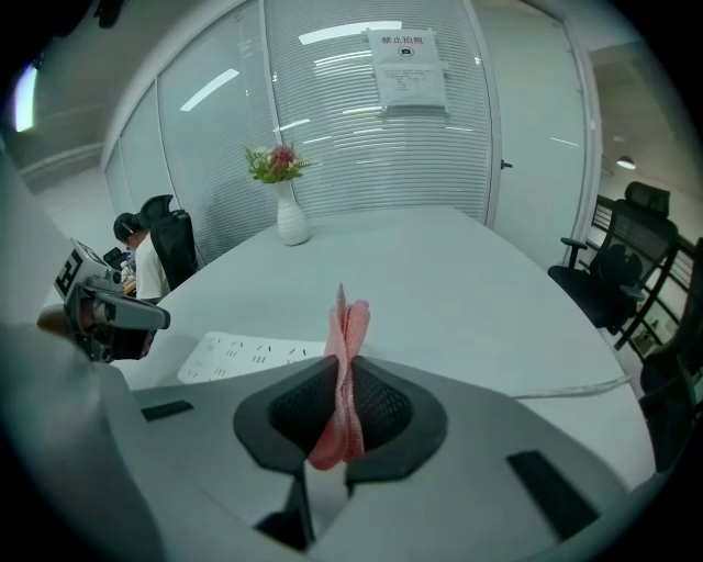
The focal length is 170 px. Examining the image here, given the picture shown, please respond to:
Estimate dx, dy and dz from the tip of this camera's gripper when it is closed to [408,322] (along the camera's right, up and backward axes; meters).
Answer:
(0.085, -0.007, -0.096)

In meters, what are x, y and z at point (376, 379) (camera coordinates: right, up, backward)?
(0.015, -0.055, -0.079)

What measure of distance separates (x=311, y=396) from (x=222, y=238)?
1494 millimetres

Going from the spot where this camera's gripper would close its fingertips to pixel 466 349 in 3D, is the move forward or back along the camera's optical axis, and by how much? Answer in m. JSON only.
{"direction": "forward", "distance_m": 0.046}

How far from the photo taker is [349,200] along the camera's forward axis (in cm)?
85.4

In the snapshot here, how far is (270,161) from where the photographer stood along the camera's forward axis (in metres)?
0.390

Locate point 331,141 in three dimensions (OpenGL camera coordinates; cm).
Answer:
(-8.4, 69.0, -71.1)

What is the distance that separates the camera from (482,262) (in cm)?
28.5

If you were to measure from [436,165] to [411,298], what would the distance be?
835mm

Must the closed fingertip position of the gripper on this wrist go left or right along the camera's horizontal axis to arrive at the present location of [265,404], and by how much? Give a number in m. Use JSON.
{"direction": "left", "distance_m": 0.023}

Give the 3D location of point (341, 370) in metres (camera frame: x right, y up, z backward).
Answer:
(-0.004, -0.063, -0.101)

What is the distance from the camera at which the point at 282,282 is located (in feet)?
1.102

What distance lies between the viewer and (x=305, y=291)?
0.969 feet

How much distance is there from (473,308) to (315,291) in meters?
0.253

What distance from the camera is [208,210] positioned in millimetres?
1024

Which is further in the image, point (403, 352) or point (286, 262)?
point (286, 262)

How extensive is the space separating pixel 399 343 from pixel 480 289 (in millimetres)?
171

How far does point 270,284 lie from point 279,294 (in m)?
0.052

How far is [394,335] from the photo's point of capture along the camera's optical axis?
189mm

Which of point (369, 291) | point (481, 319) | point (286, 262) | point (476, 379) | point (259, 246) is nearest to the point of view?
point (476, 379)

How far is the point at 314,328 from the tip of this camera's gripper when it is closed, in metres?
0.119

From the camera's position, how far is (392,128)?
64.2cm

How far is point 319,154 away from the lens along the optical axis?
2.467ft

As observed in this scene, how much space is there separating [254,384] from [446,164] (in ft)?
3.402

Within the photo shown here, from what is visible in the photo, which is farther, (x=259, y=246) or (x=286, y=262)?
(x=259, y=246)

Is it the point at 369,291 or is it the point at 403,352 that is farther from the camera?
the point at 369,291

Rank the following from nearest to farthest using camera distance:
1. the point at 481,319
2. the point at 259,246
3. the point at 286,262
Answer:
the point at 481,319 < the point at 286,262 < the point at 259,246
